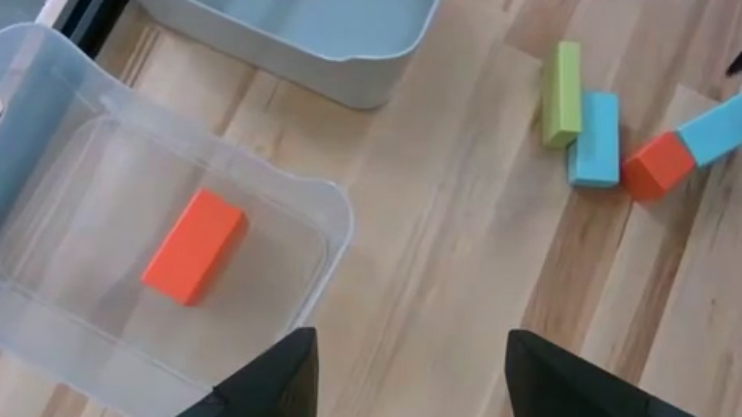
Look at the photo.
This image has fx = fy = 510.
Is it untrue that the yellow-green bar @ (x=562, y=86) is not left of the light blue block @ (x=731, y=125)?
A. no
B. yes
B
Sliding the yellow-green bar straight sideways in the image until it meets the light blue block @ (x=731, y=125), which direction would it travel: left or right?
A. right
B. left
A
Printing this photo line by line beginning at the top, would the yellow-green bar start printing later than the red-orange rectangular block @ (x=202, y=240)?
A. no
B. yes
A
If the red-orange rectangular block @ (x=202, y=240) were pushed a little toward the right edge of the frame, would it get farther from the centre?
A. no
B. yes
A
